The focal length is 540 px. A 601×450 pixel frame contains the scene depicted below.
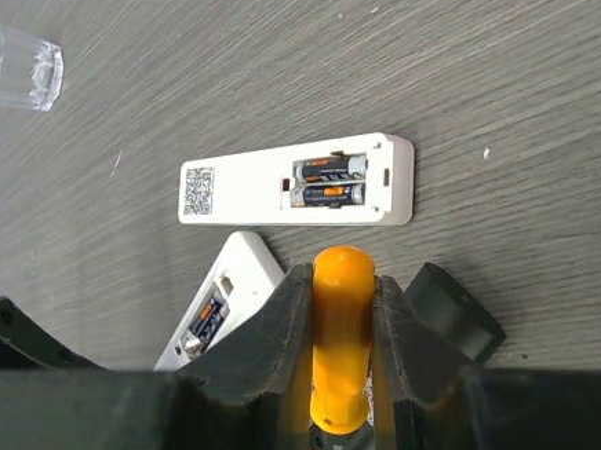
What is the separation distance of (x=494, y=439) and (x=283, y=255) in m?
0.24

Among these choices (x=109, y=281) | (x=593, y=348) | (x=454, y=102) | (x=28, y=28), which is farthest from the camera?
(x=28, y=28)

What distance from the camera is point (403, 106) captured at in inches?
8.80

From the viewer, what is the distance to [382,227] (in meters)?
0.23

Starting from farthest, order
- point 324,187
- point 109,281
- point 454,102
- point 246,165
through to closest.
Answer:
point 109,281 → point 246,165 → point 324,187 → point 454,102

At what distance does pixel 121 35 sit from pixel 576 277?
1.266 feet

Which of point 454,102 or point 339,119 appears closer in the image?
point 454,102

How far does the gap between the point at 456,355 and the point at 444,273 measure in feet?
0.38

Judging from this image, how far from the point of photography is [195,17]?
353 millimetres

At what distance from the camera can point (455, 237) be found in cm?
20.1

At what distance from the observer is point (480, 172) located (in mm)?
195

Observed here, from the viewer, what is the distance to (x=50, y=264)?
0.51 metres

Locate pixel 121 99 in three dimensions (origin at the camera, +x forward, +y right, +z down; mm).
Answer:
(423, -134, -95)

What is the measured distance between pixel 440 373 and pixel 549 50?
146 millimetres

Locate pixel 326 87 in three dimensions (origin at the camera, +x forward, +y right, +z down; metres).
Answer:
(0.259, 0.013, -0.066)

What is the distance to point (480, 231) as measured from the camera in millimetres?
193

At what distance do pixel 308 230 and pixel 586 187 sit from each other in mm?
131

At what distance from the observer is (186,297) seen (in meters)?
0.34

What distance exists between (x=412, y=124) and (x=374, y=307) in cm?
11.9

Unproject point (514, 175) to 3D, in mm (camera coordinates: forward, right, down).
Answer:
(185, 76, -18)

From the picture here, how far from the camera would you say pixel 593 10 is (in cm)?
16.8

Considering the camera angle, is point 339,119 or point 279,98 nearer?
point 339,119

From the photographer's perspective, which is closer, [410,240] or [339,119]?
[410,240]
